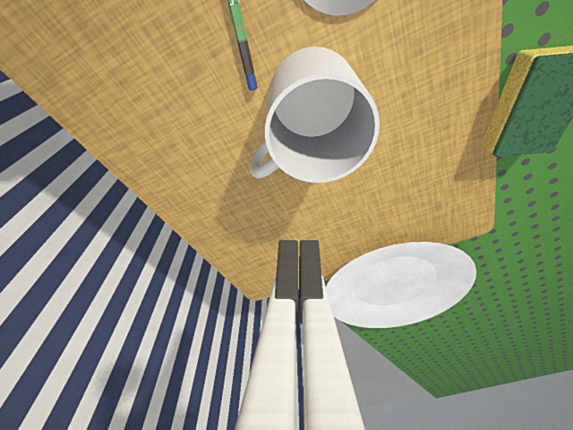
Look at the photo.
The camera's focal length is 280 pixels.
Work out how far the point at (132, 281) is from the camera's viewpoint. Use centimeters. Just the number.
60
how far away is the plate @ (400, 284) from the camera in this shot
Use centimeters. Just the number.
46
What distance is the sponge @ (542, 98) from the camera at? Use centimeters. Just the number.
23
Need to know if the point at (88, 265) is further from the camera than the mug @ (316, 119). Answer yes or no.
Yes
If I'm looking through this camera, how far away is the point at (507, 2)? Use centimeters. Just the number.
21
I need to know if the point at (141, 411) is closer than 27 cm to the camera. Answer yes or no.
No
